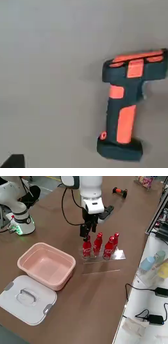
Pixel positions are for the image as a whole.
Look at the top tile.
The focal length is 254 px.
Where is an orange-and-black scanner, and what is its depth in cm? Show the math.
Position in the image: (127, 102)
Endpoints: (129, 161), (137, 52)
Size in pixels = sqrt((137 - 129)^2 + (161 - 52)^2) = 109 px
True size ≈ 18.4 cm
Distance = focal length * true size / size in pixels = 254 * 18.4 / 109 = 42.9 cm
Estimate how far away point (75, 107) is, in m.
0.431
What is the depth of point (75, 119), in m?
0.435
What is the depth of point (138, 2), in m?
0.394
